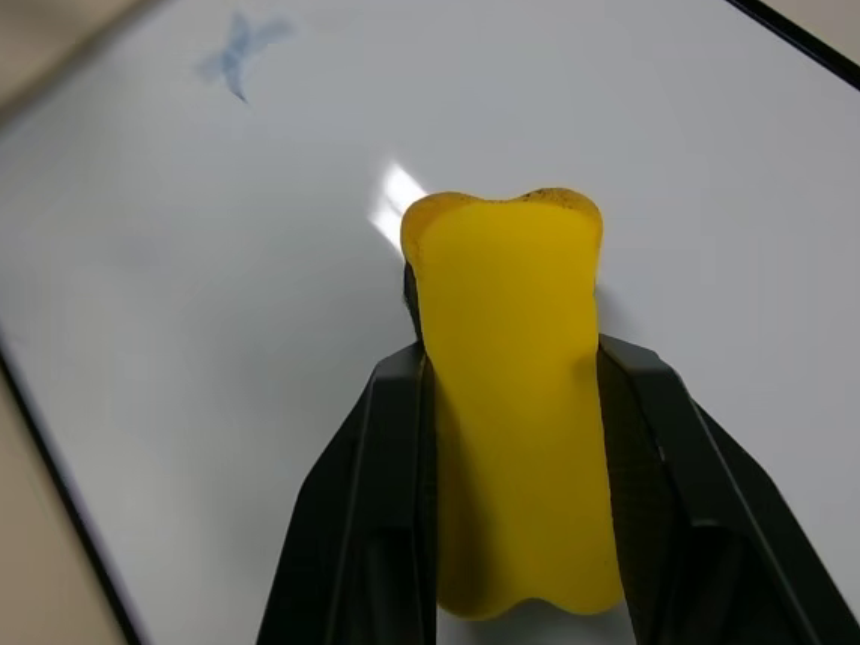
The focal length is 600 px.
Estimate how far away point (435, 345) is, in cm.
9.6
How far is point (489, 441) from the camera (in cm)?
9.1
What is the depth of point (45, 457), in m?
0.15
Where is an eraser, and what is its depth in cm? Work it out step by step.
Pixel: (511, 400)
Edge pixels: (499, 200), (522, 602)
Size in pixels = sqrt((522 - 499)**2 + (602 - 200)**2) = 403 px
Physical size ~ 6.3 cm
Distance from the camera = focal length * physical size / size in pixels = 600 * 6.3 / 403 = 9.4 cm
